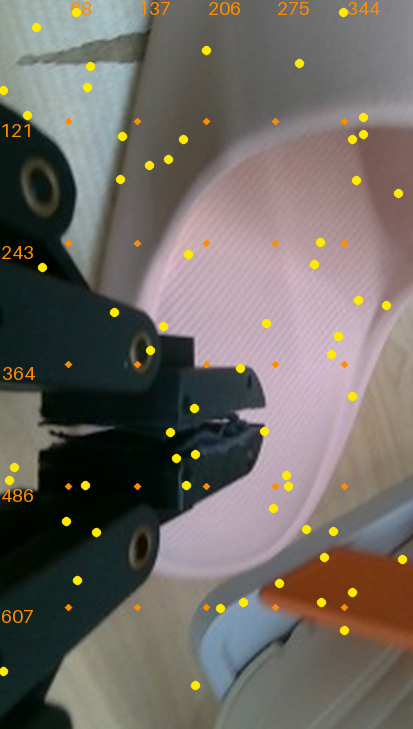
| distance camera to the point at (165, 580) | 20 cm |
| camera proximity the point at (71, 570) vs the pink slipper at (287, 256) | the point at (71, 570) |
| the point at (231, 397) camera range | 10 cm |
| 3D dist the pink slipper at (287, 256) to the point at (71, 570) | 11 cm |
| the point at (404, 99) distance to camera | 9 cm |
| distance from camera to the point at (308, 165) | 14 cm |
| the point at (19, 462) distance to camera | 17 cm |
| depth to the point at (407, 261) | 15 cm |
